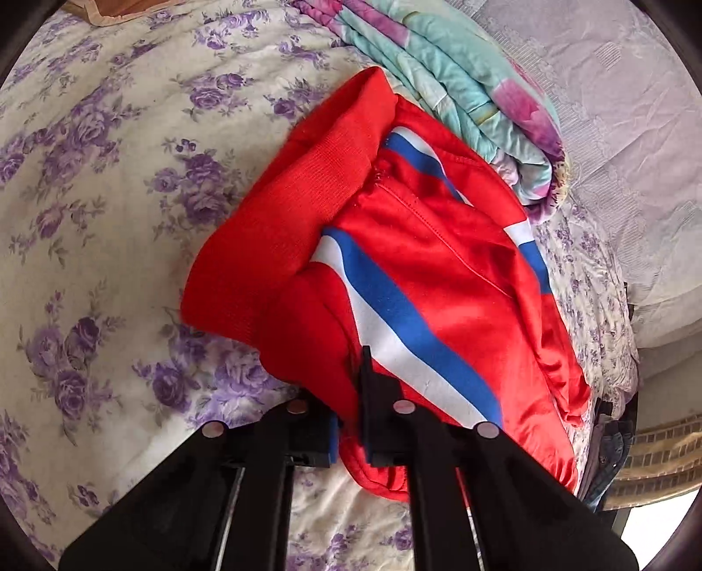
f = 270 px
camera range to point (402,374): 126 mm
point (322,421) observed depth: 77 mm
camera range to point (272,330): 96 mm
